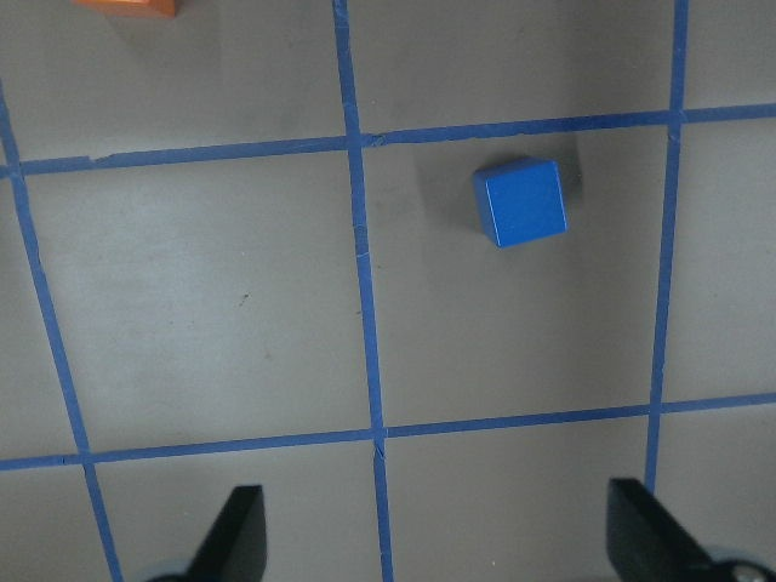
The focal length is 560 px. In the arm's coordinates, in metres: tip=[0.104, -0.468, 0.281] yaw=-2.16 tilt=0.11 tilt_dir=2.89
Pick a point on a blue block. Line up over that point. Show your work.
Blue block: at (518, 193)
Spot straight below the gripper: (392, 285)
Offset right in the image ≈ 0.083 m
Offset up in the image ≈ 0.071 m
Image right, in the arm's axes = (cos(yaw), sin(yaw)) = (cos(-2.16), sin(-2.16)) = (-0.556, -0.831)
Image up, in the arm's axes = (-sin(yaw), cos(yaw)) = (0.831, -0.556)
Move = offset right · image right + offset up · image up = 0.083 · (-0.556, -0.831) + 0.071 · (0.831, -0.556) = (0.013, -0.108) m
Goal = tip + move = (0.104, -0.468) + (0.013, -0.108) = (0.117, -0.576) m
Distance to move = √(0.013² + (-0.108)²) = 0.109 m
Lined up before moving (within 0.02 m)? 0.109 ≥ 0.02, so no
